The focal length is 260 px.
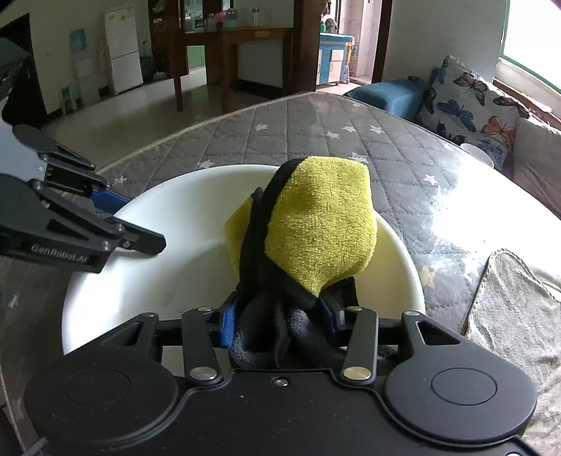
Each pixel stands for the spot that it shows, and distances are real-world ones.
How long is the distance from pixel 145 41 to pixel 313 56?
299.4 cm

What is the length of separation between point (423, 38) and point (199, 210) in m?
1.85

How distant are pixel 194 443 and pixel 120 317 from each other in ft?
0.49

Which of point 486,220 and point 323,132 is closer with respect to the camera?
point 486,220

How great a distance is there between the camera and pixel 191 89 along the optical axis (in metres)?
2.75

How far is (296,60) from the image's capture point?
1.91 metres

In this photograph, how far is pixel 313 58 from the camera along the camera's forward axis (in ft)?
6.55

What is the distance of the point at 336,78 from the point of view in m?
2.85

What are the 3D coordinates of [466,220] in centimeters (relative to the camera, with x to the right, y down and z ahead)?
(21.4, -1.5, 25.0)

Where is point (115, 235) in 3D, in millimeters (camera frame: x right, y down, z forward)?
(-102, 2, 138)

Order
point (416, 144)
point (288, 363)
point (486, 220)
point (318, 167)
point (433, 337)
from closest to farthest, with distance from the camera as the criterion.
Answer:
point (433, 337)
point (288, 363)
point (318, 167)
point (486, 220)
point (416, 144)

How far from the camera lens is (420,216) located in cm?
24.9

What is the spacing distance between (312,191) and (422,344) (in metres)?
0.09

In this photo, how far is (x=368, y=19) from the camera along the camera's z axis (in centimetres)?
270.2

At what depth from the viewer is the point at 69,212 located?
4.45 inches

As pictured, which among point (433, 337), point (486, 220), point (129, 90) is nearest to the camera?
point (433, 337)

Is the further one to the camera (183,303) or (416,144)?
(416,144)

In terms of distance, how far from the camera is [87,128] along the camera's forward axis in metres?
2.14

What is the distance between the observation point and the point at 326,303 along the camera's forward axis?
0.11 m

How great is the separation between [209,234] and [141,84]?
422.0 cm

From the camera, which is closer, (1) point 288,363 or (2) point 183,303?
(1) point 288,363

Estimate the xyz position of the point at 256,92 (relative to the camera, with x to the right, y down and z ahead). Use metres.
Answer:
(-0.263, -1.449, 2.411)

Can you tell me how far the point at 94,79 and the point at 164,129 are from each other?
2471 mm
